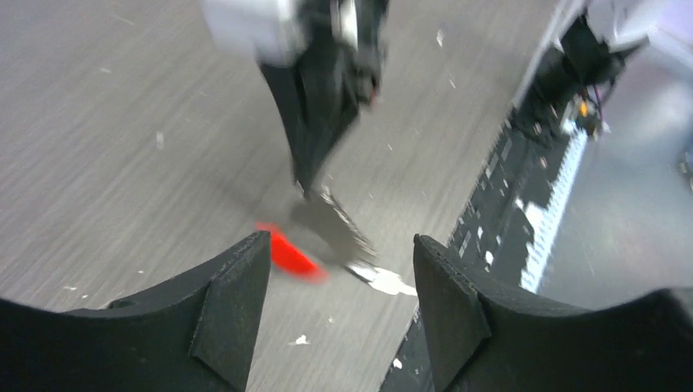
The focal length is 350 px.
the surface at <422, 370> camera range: 15.5 inches
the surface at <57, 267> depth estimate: 14.3 inches
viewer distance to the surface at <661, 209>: 20.9 inches
